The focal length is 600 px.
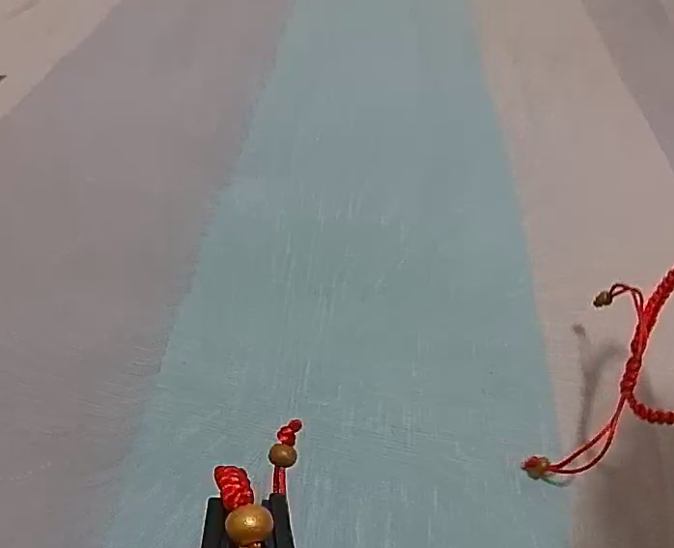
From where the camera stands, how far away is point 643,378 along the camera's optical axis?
9.22 inches

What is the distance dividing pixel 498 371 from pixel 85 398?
0.153 meters

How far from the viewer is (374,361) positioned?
217mm

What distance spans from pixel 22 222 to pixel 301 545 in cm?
18.9

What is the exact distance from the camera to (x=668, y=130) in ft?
1.410

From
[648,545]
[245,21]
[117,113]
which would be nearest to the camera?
[648,545]

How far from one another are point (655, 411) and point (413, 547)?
0.121 meters

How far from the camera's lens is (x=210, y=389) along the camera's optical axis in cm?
19.7

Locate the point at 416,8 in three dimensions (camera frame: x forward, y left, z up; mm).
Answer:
(486, -76, 235)

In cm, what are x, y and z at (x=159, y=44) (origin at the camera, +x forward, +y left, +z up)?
(38.5, 11.7, 16.5)

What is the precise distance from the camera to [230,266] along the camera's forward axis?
0.789ft

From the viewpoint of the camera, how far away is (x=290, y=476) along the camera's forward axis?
17.8cm

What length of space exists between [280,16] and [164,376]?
0.339 meters

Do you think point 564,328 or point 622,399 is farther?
point 564,328

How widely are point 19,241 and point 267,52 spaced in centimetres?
22.6

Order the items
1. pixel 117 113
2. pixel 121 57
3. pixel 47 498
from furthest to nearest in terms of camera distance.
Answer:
pixel 121 57 > pixel 117 113 > pixel 47 498

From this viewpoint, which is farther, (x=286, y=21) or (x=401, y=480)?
(x=286, y=21)

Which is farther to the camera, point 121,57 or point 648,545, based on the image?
point 121,57

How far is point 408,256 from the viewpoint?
0.261m

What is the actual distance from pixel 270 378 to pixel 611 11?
64.0 cm

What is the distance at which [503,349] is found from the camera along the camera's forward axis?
23.1 cm

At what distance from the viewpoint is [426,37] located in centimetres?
44.5

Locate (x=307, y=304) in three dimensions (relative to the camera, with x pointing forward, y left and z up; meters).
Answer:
(0.231, 0.011, -0.012)
